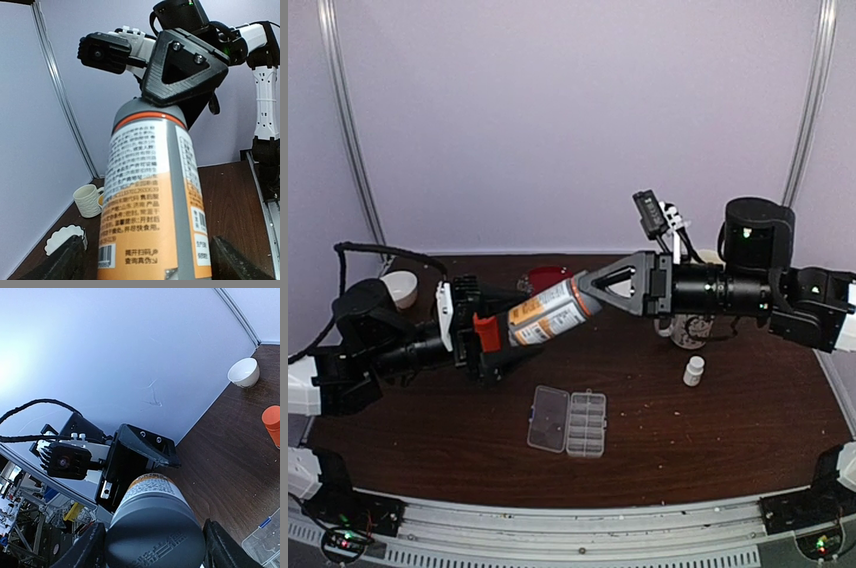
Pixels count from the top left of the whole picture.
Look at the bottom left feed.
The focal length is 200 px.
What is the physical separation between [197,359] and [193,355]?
0.065 feet

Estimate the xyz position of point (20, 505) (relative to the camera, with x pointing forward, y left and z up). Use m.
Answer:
(3.446, 2.536, -1.631)

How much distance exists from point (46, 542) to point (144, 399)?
398.0 cm

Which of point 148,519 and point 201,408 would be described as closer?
point 148,519

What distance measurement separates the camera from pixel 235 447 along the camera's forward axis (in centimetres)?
50.7

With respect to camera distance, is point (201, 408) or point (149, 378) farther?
point (201, 408)

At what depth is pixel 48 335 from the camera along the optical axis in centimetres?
56.0

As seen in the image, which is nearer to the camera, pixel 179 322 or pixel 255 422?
pixel 255 422

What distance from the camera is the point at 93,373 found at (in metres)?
0.64

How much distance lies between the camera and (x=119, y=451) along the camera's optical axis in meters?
0.22

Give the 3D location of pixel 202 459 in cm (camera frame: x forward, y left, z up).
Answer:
(58.7, -19.2, -9.7)

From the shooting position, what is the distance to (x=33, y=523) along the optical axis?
3.52 metres

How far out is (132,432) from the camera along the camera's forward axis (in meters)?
0.21

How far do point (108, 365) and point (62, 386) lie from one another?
0.17 m

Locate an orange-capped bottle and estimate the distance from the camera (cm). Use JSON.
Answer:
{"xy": [277, 426], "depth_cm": 33.0}

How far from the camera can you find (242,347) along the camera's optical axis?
729 mm

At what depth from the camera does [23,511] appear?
3581 millimetres

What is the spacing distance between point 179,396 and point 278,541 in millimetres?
587
